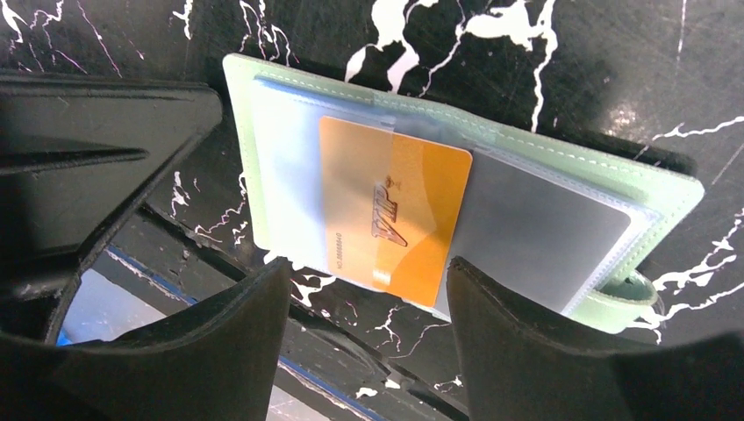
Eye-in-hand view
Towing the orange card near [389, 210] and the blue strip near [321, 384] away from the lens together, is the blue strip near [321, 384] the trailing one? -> no
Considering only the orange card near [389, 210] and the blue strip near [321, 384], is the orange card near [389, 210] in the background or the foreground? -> the foreground
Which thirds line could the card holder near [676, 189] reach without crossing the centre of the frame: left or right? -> right
